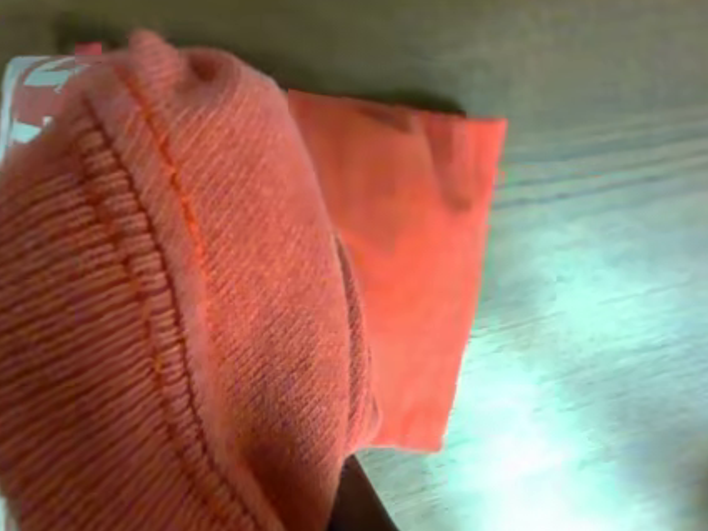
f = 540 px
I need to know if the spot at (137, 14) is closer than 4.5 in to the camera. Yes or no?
no
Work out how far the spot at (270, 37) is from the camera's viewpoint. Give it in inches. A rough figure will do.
9 in
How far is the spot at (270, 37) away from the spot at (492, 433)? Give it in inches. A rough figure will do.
10 in
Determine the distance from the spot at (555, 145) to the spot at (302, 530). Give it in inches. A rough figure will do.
10 in
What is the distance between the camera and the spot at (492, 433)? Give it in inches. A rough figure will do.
13 in
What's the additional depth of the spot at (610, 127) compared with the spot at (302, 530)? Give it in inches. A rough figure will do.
9 in
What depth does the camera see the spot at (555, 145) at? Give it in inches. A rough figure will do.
12 in
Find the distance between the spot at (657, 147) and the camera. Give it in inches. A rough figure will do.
12 in
